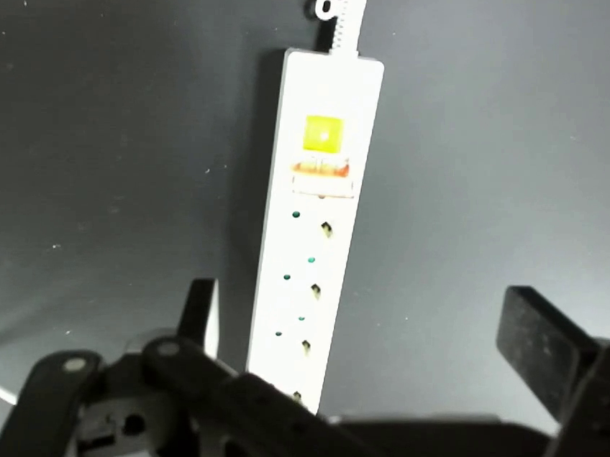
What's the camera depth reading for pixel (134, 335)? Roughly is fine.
360 millimetres

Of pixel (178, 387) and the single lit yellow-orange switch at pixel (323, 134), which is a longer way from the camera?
the single lit yellow-orange switch at pixel (323, 134)

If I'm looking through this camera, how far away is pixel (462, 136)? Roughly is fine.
330 millimetres

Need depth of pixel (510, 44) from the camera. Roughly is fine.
312 millimetres

